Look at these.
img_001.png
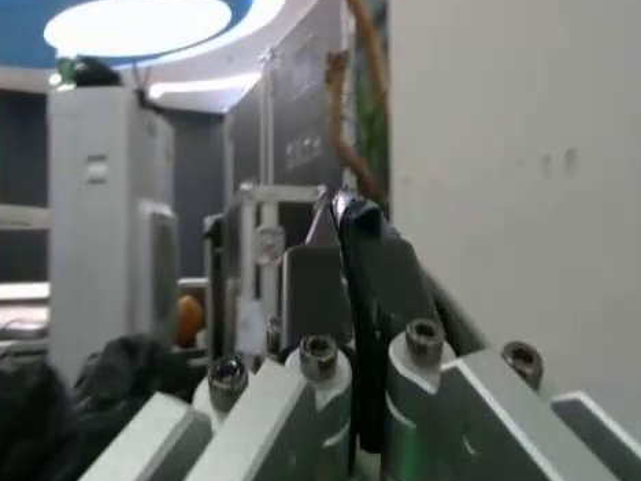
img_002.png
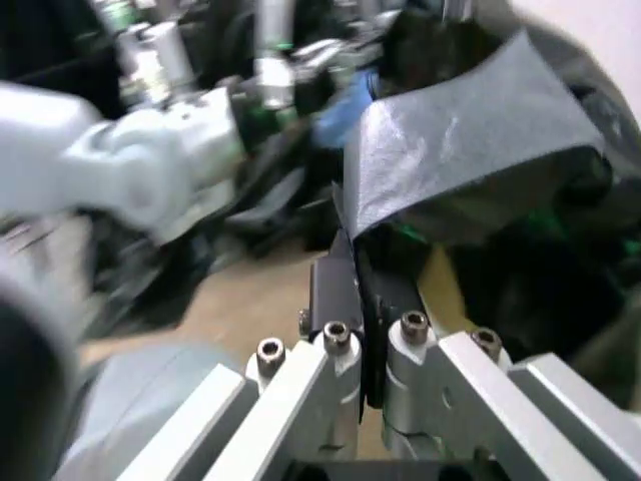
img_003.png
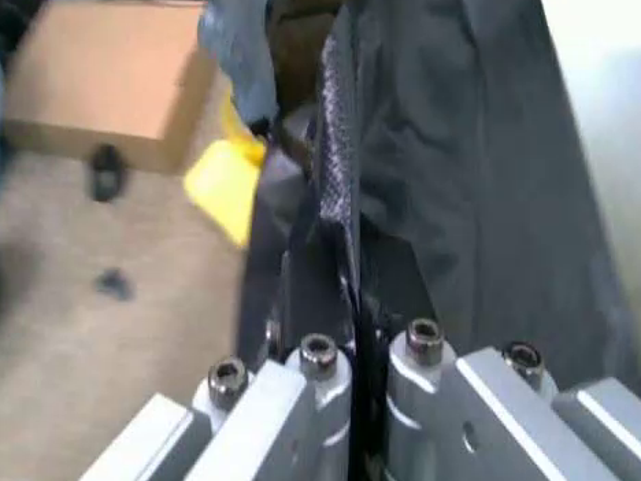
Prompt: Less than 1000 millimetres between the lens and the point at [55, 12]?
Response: yes

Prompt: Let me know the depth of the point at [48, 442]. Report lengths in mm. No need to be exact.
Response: 454

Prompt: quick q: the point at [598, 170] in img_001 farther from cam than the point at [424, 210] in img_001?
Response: no

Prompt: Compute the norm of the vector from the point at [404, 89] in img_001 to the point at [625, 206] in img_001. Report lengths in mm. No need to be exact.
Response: 380

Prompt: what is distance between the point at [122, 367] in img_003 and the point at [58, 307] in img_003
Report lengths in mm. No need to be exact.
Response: 113

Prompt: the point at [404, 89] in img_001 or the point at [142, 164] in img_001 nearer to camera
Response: point at [404, 89] in img_001

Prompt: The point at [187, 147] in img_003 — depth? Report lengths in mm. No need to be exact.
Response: 573

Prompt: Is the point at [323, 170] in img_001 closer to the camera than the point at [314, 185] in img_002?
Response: no

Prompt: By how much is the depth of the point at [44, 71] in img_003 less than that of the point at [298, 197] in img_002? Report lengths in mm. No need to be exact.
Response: 200

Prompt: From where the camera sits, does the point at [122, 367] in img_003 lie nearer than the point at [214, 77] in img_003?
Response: yes

